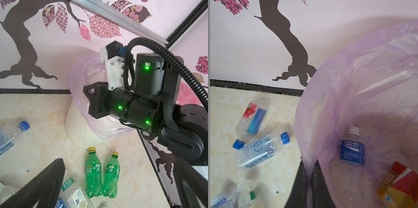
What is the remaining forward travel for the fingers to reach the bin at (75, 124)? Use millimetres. Depth-wise, along the approach, the bin at (75, 124) lies in front of the fingers by 275mm.
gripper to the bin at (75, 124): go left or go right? To center on the bin at (75, 124), the arm must translate left.
